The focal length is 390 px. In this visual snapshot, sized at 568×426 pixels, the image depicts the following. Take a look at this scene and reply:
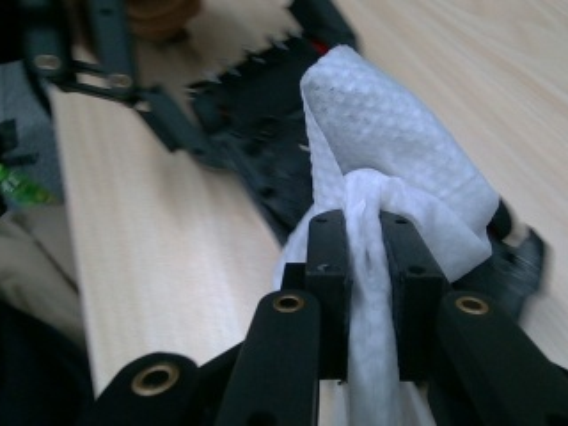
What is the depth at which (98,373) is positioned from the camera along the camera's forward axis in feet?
0.467

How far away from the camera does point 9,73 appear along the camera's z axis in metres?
1.466

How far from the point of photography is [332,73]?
9.9 centimetres

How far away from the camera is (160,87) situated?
0.146 m

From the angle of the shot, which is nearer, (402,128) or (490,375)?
(490,375)

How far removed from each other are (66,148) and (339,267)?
0.609ft

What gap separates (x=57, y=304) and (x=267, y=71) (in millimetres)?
223

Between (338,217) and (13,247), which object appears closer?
(338,217)

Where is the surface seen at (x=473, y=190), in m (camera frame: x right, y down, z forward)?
(0.049, -0.006, 0.096)

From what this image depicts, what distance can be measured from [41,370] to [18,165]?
1189 mm

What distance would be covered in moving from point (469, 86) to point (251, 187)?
12.1 centimetres

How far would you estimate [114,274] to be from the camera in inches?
6.41

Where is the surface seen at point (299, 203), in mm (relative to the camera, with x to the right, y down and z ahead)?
(5, -3, 127)

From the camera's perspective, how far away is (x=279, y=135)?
0.499ft

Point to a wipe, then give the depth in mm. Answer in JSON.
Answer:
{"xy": [387, 160], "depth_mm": 101}

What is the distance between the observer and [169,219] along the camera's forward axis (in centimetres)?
17.2

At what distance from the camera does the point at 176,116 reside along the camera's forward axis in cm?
14.7

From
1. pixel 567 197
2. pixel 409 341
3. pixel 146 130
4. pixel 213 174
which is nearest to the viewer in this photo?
pixel 409 341
